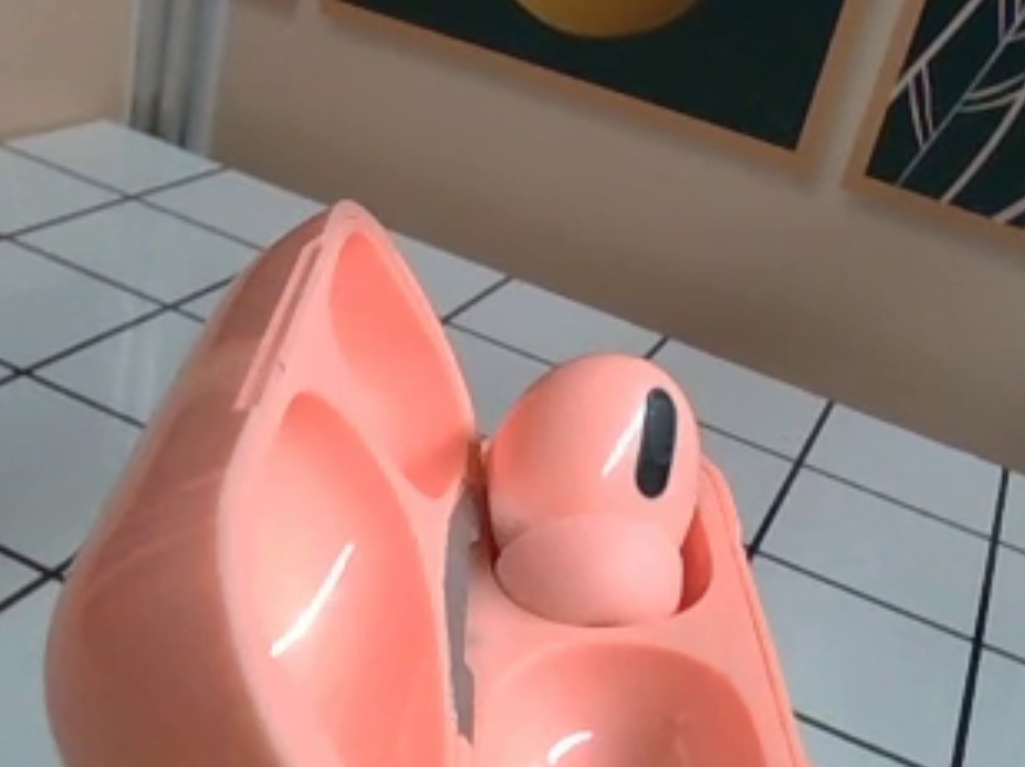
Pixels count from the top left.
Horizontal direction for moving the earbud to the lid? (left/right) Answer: Left
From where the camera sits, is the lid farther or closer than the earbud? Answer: Closer
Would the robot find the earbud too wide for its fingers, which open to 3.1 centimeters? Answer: No
